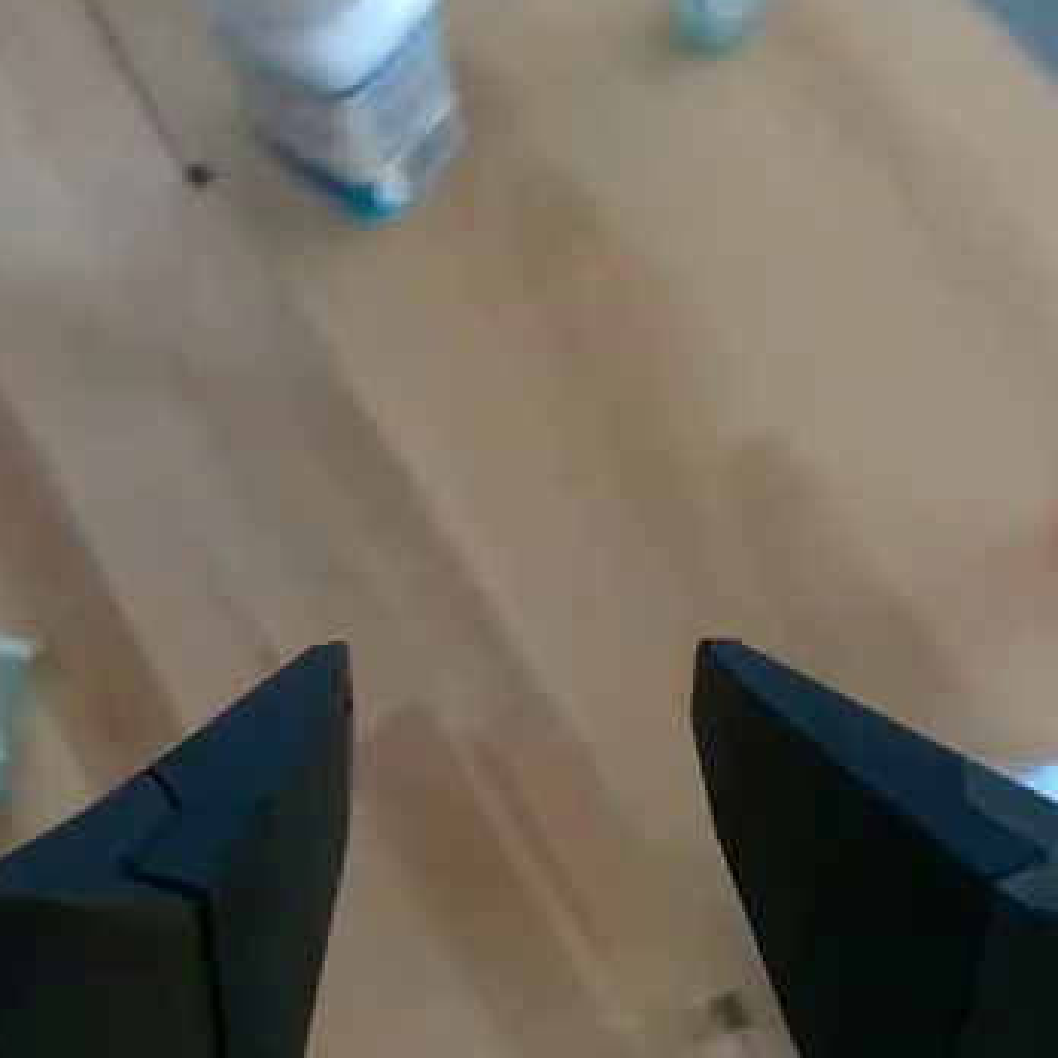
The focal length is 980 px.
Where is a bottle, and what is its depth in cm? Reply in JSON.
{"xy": [326, 28], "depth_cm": 19.8}
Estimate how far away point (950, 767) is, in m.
0.07
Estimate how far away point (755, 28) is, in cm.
26.6
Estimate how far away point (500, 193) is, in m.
0.26
